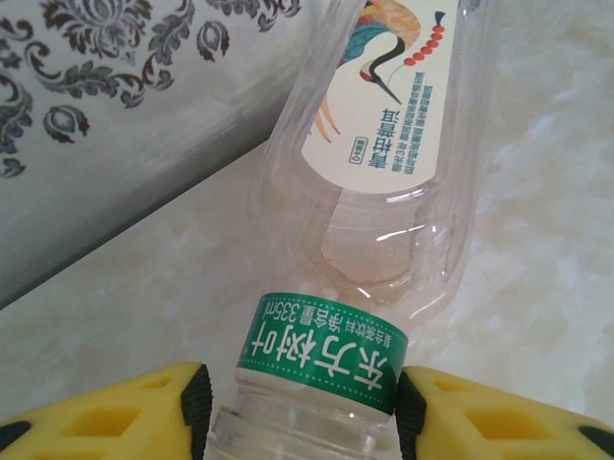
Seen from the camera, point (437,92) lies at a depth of 101 mm.
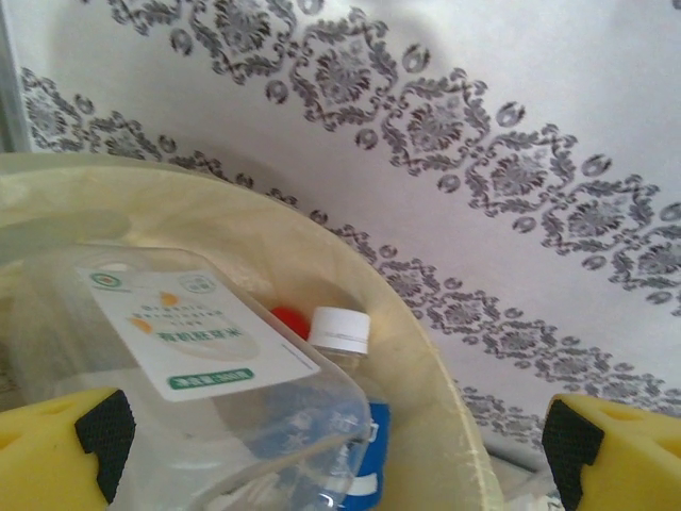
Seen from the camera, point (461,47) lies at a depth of 206 mm.
